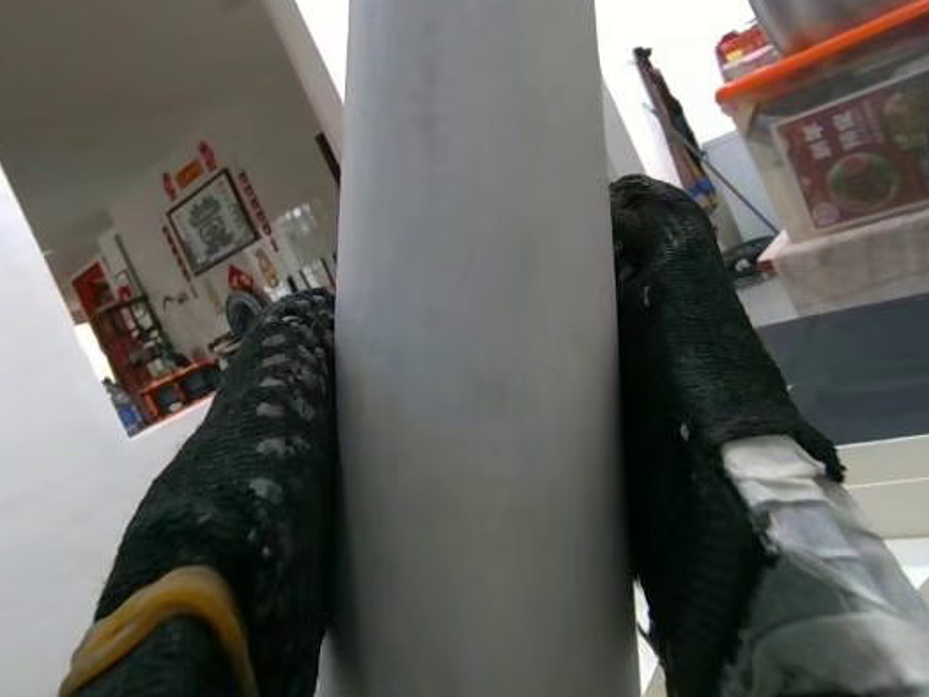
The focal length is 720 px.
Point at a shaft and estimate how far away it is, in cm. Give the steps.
Location: (480, 291)
Opposite edges: (340, 276), (611, 269)
Span in pixels = sqrt((611 - 340)**2 + (276 - 269)**2) = 271 px
Real span ~ 2.8 cm
Distance = focal length * real span / span in pixels = 720 * 2.8 / 271 = 7.4 cm
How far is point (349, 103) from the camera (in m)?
0.08
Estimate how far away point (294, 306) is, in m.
0.08
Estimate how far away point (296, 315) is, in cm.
8.0
